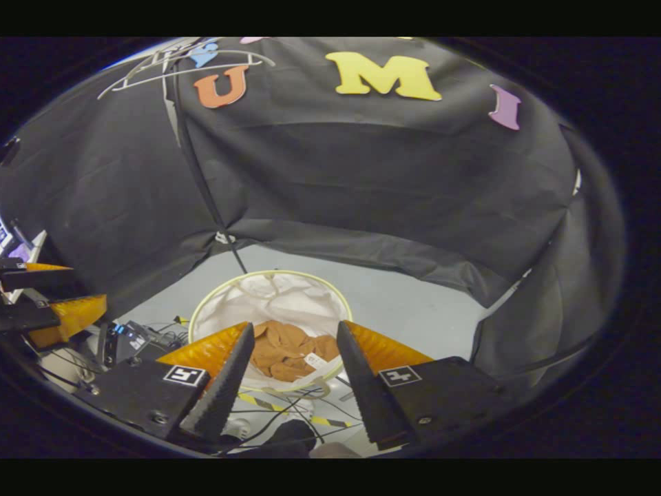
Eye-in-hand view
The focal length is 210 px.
Operator: Guess how far the clothes seen at (284, 348) is from the lens. A rough figure will do. Tell me briefly.
Robot: Approximately 0.52 meters.
Operator: what depth is the surface at (256, 315) at
A rough figure will do. Tell me briefly.
Robot: Close to 0.56 meters.
Operator: Need to know if the surface at (328, 353) is further from the camera than the surface at (135, 229). Write 1 for yes and 0 for no.
Robot: 0
Operator: Depth estimate for the surface at (202, 368), please. A rough figure will do. Tell me briefly.
Robot: 0.07 meters.
Operator: Along the viewing direction, how far away is the surface at (309, 148)? A rough figure will do. Tell me briefly.
Robot: I'd estimate 0.67 meters.
Operator: Report the point-to-point distance between the surface at (328, 353) and the clothes seen at (284, 348). A rough figure will do. Tell me briefly.
Robot: 0.13 meters or so.
